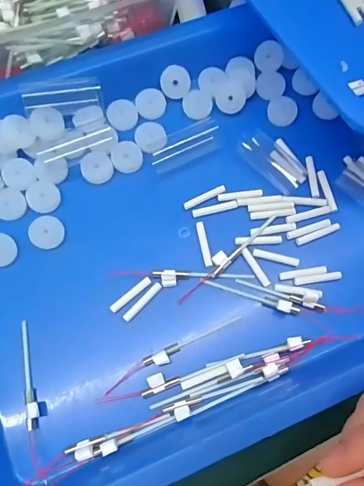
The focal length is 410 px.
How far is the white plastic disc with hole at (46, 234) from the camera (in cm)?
26.2
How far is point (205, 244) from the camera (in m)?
0.262
